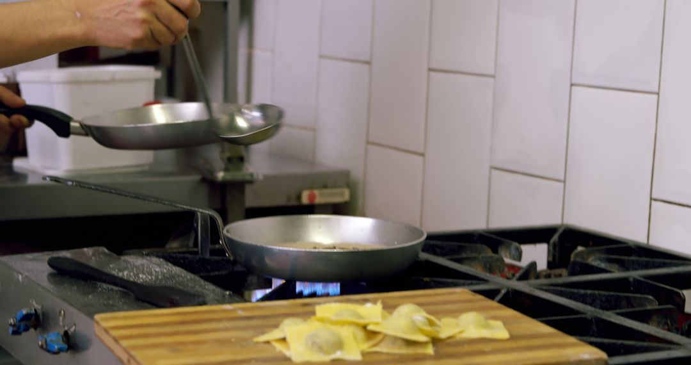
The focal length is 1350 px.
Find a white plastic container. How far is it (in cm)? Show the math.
Position in the image: (82, 104)
Edge pixels: (27, 147), (158, 71)
Size in the image = sqrt((158 - 27)**2 + (147 - 71)**2) = 151 px
Physical size ~ 27.6 cm
Distance = focal length * physical size / size in the image = 1350 * 27.6 / 151 = 246.8 cm
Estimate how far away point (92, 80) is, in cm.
242.1
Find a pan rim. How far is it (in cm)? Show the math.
Position in the image: (327, 250)
Edge pixels: (222, 232), (425, 235)
Size in the image = sqrt((425 - 222)**2 + (235 - 232)**2) = 203 px
Physical size ~ 25.6 cm
Distance = focal length * physical size / size in the image = 1350 * 25.6 / 203 = 170.2 cm
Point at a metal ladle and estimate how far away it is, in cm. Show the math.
Position in the image: (243, 114)
Edge pixels: (182, 45), (268, 138)
Size in the image = sqrt((268 - 182)**2 + (138 - 45)**2) = 127 px
Physical size ~ 17.3 cm
Distance = focal length * physical size / size in the image = 1350 * 17.3 / 127 = 183.9 cm
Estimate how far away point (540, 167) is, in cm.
209.7
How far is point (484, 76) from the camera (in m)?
2.203
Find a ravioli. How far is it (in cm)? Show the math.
Position in the image: (321, 342)
Edge pixels: (286, 339), (357, 346)
Size in the image = sqrt((357 - 286)**2 + (346 - 339)**2) = 71 px
Physical size ~ 7.3 cm
Distance = focal length * physical size / size in the image = 1350 * 7.3 / 71 = 138.8 cm
